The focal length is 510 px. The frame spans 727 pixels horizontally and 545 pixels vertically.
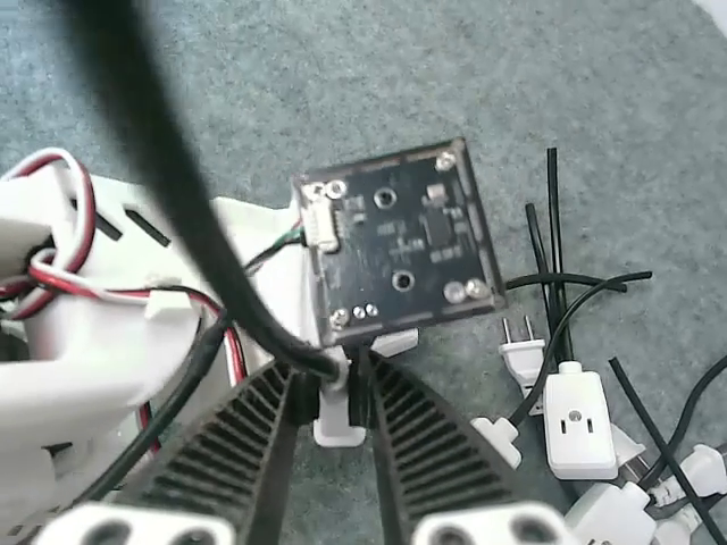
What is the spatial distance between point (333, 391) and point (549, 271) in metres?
0.214

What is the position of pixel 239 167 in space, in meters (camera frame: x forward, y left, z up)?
(0.317, 0.084, 0.065)

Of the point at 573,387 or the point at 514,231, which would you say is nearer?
the point at 573,387

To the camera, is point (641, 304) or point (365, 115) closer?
point (641, 304)

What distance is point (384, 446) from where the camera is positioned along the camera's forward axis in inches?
3.81

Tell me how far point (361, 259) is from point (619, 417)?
0.226m

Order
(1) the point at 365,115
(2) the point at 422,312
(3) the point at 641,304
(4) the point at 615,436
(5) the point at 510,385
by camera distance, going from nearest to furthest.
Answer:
(2) the point at 422,312, (4) the point at 615,436, (5) the point at 510,385, (3) the point at 641,304, (1) the point at 365,115

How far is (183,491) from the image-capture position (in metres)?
0.080

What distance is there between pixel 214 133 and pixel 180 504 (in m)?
0.286

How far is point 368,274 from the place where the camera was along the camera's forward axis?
4.27 inches

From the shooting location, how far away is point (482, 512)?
75mm

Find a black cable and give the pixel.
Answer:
(169, 193)

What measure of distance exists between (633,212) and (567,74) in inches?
4.53

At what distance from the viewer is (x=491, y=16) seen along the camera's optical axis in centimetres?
38.6

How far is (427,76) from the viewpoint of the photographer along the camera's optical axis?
357 millimetres

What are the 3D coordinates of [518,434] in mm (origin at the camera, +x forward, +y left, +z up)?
(266, -74, -84)

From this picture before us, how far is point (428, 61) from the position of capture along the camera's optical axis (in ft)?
1.191

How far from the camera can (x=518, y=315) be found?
29.4 centimetres
